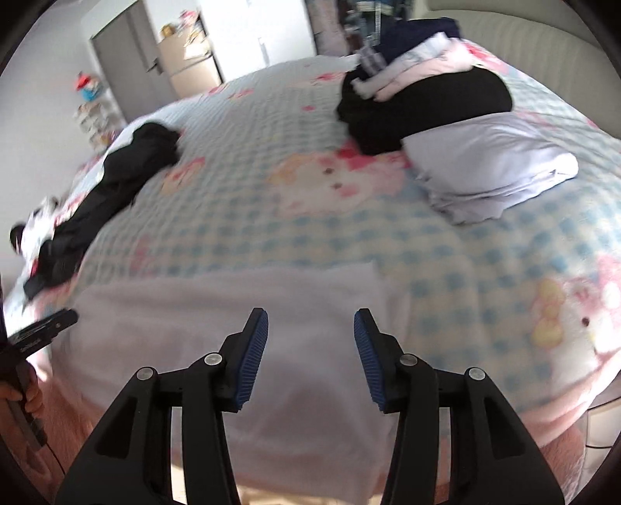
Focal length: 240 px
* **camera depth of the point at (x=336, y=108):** 0.42 meters.
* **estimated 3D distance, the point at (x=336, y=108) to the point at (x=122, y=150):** 0.54 meters.
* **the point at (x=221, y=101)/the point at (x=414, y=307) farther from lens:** The point at (x=221, y=101).
